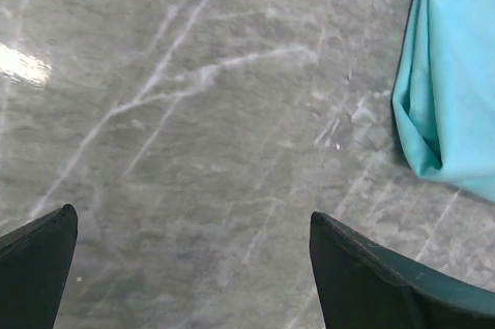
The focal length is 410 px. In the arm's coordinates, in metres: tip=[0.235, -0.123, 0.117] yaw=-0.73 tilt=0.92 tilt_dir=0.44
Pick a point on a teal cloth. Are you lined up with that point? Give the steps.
Teal cloth: at (468, 83)
Going straight down, the gripper lands at: (118, 191)
Gap right in the image ≈ 0.274 m
Gap up in the image ≈ 0.081 m
Image right, in the arm's axes = (cos(yaw), sin(yaw)) = (cos(-0.73), sin(-0.73)) = (0.745, -0.667)
Image up, in the arm's axes = (-sin(yaw), cos(yaw)) = (0.667, 0.745)
Move = gap right · image right + gap up · image up = 0.274 · (0.745, -0.667) + 0.081 · (0.667, 0.745) = (0.258, -0.122) m
Target = tip + move = (0.235, -0.123) + (0.258, -0.122) = (0.493, -0.245) m
Length of the move = √(0.258² + (-0.122)²) = 0.285 m
Lined up (within 0.02 m)? 0.285 ≥ 0.02, so no
